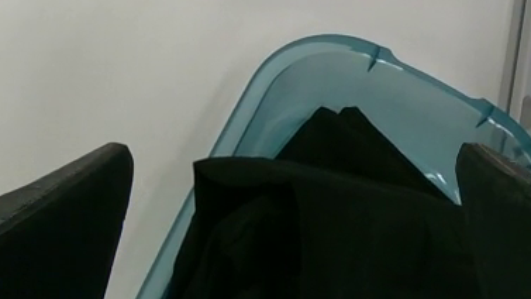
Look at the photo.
Q1. Quick check: fingertips to the teal bin at (342, 38), along the approach axis, how far? A rough figure will do. Reply in plain English.
A1. The teal bin at (342, 38): 21cm.

Q2. Could you work out how far sideways the hand has to go to line up with the teal bin at (342, 38)? A rough figure will do. Reply in plain English.
A2. Looks like 3cm right.

